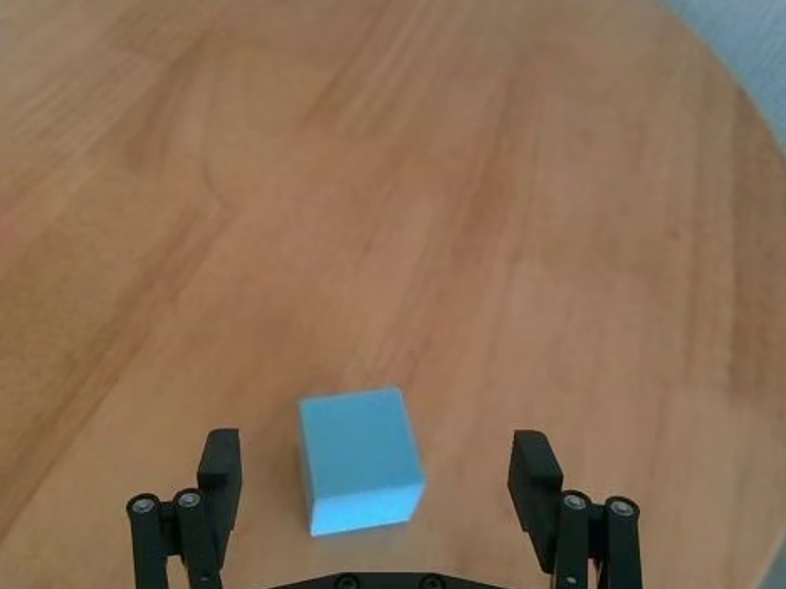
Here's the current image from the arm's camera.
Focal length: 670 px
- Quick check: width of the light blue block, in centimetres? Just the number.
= 3.2
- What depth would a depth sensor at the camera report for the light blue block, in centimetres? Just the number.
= 17.9
